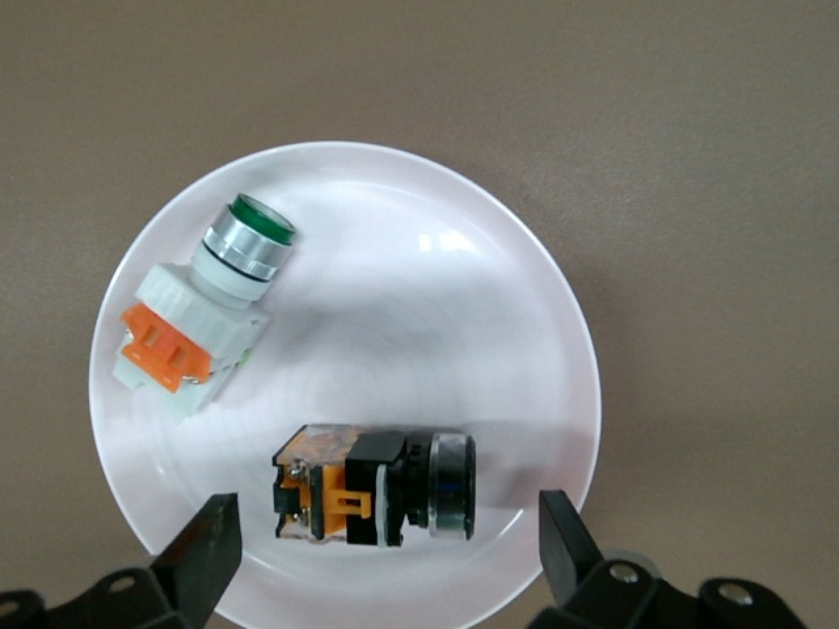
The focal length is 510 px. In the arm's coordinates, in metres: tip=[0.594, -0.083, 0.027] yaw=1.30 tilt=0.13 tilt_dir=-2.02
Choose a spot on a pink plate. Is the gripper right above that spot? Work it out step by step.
Pink plate: pixel (523, 264)
Spot straight below the gripper: (388, 501)
Offset right in the image ≈ 0.044 m
Offset up in the image ≈ 0.076 m
Image right, in the arm's axes = (cos(yaw), sin(yaw)) = (cos(1.30), sin(1.30)) = (0.267, 0.964)
Image up, in the arm's axes = (-sin(yaw), cos(yaw)) = (-0.964, 0.267)
Move = offset right × image right + offset up × image up = 0.044 × (0.267, 0.964) + 0.076 × (-0.964, 0.267) = (-0.062, 0.063) m
Goal = tip + move = (0.594, -0.083) + (-0.062, 0.063) = (0.532, -0.020) m
Distance to move = √((-0.062)² + 0.063²) = 0.088 m
Lined up (within 0.02 m)? 0.088 ≥ 0.02, so no
